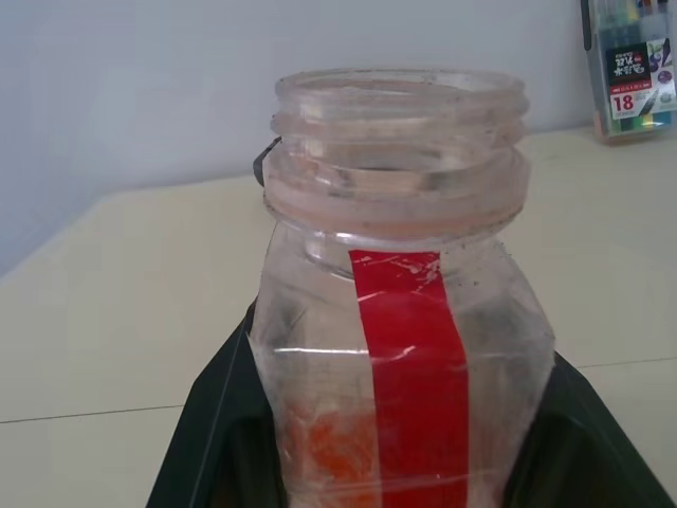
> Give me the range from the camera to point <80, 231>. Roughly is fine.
roughly 49 centimeters
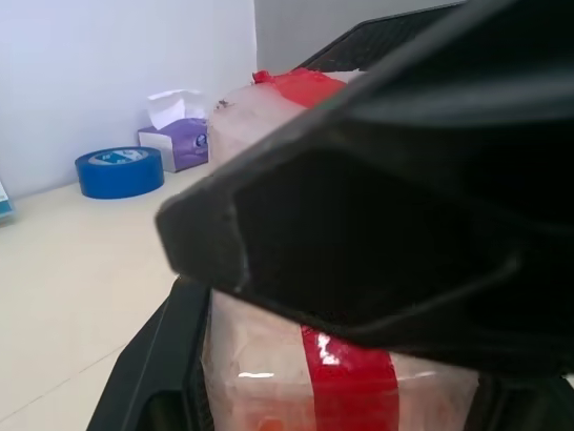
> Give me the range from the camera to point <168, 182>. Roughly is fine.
roughly 62 centimeters
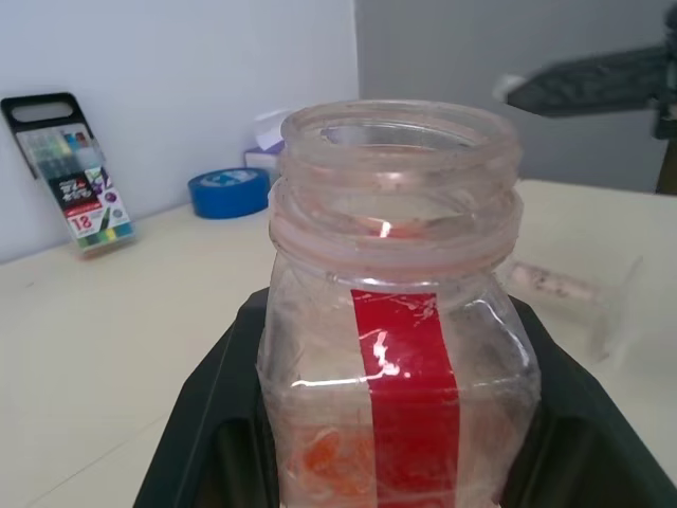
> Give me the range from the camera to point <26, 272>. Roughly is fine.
roughly 47 centimeters
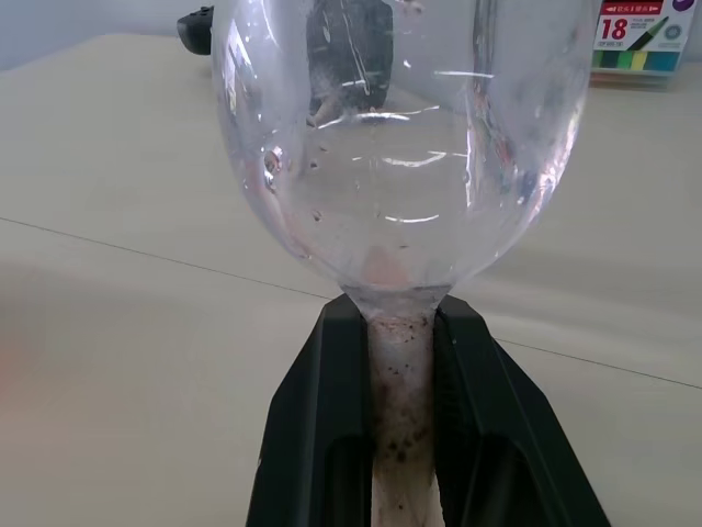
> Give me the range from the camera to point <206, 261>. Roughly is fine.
roughly 22 centimeters
